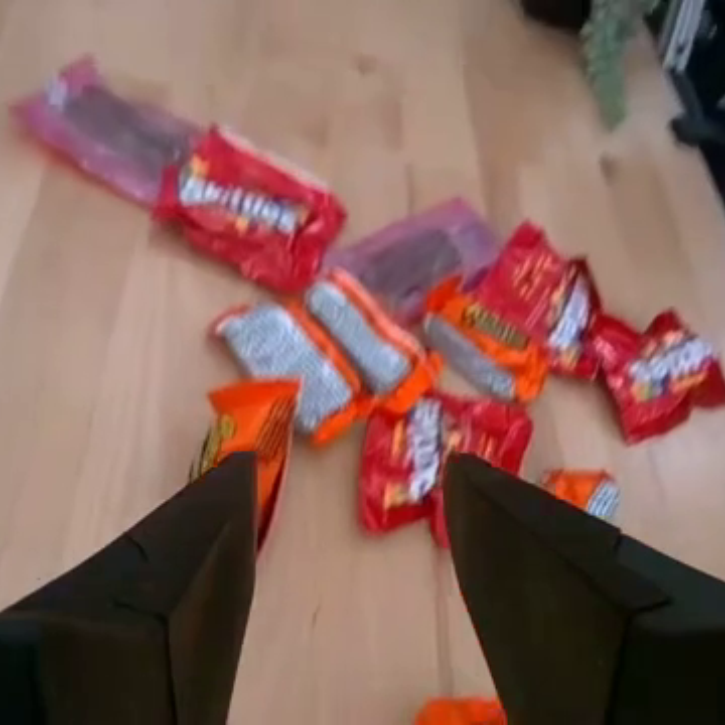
Operator: If this photo were rotated 90 degrees counterclockwise, would the red packet at (260, 214) end up below or above the pinkish-mauve pack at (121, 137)?
Robot: above
Operator: Using column numbers that increase to the right, is the column of the pinkish-mauve pack the bigger number compared with the red packet at (260, 214)?
Robot: no
